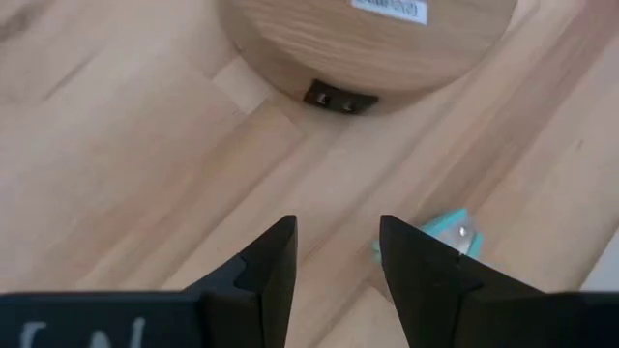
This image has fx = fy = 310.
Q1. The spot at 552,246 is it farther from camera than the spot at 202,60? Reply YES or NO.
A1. YES

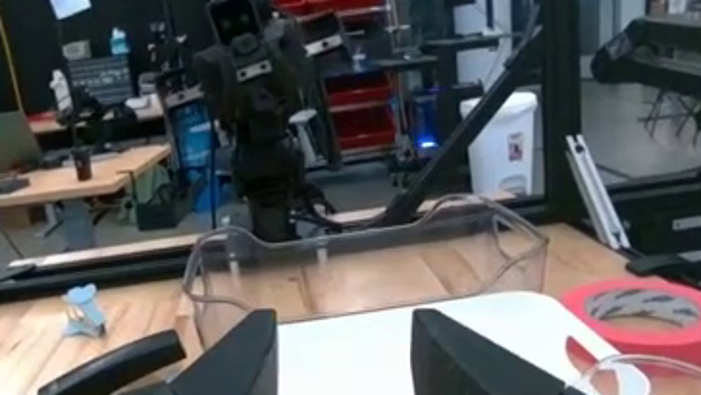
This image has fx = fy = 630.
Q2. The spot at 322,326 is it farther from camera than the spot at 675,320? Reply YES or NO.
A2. NO

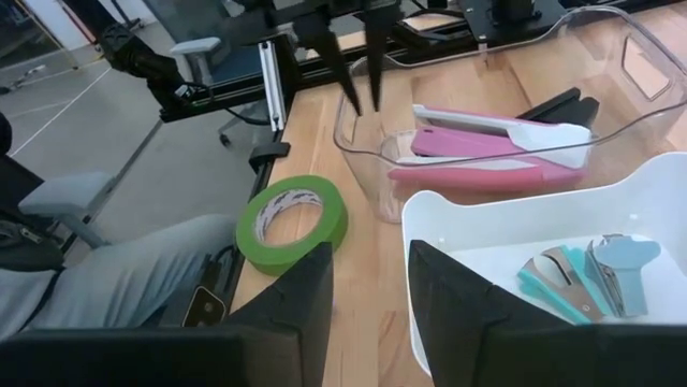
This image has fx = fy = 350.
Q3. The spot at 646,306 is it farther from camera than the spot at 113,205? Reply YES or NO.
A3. NO

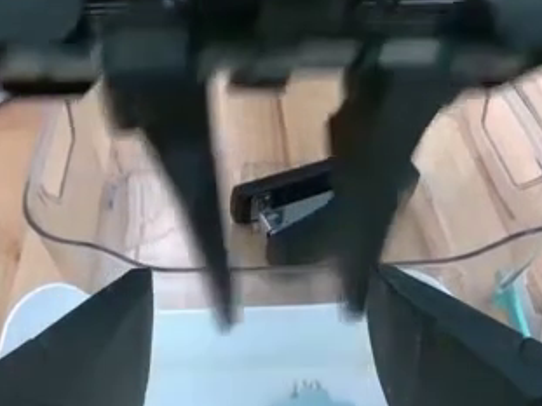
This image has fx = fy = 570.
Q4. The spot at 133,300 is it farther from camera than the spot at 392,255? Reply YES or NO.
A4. NO

